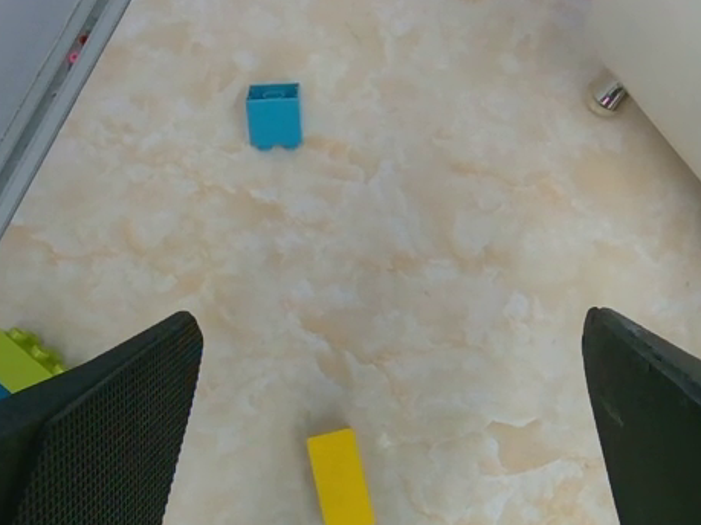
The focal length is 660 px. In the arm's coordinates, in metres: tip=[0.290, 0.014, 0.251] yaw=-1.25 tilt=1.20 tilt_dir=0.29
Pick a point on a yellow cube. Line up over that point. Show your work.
Yellow cube: pixel (333, 446)
Spot straight below the gripper: (359, 411)
Offset right in the picture ≈ -0.014 m
Offset up in the picture ≈ -0.020 m
Picture right, in the arm's axes = (cos(yaw), sin(yaw)) = (cos(-1.25), sin(-1.25)) = (0.315, -0.949)
Picture up, in the arm's axes = (-sin(yaw), cos(yaw)) = (0.949, 0.315)
Move = offset right * picture right + offset up * picture up = -0.014 * (0.315, -0.949) + (-0.020) * (0.949, 0.315) = (-0.023, 0.007) m
New position = tip + move = (0.290, 0.014) + (-0.023, 0.007) = (0.267, 0.021) m
Distance to move = sqrt((-0.023)^2 + 0.007^2) = 0.024 m
Lined up before moving (within 0.02 m)? 0.024 >= 0.02, so no
